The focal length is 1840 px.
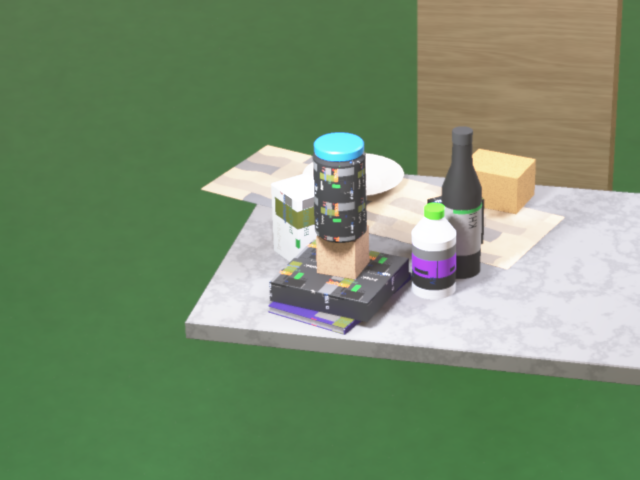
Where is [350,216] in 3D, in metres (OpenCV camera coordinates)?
(0.044, -0.034, 2.625)

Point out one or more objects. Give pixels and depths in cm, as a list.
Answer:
- jar (339, 188): 260.1 cm

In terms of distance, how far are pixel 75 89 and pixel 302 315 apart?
3.356m

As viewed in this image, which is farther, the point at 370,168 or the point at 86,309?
the point at 86,309

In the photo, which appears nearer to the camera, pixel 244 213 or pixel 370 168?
pixel 370 168

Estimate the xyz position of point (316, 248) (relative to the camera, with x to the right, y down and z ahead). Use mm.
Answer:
(-5, 12, 2680)

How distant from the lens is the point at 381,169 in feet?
10.126

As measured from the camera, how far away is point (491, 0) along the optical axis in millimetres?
4295

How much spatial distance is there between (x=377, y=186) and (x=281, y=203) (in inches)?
11.59

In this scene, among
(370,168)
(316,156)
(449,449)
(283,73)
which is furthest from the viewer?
(283,73)

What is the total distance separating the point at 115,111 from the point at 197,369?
62.32 inches

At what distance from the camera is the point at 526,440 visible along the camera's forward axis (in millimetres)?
4034

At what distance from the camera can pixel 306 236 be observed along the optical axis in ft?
9.151

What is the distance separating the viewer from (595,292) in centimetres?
271.9

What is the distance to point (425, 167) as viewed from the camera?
14.874 feet

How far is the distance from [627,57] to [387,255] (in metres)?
3.439

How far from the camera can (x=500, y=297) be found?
2.712 metres

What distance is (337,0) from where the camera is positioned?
21.476 ft
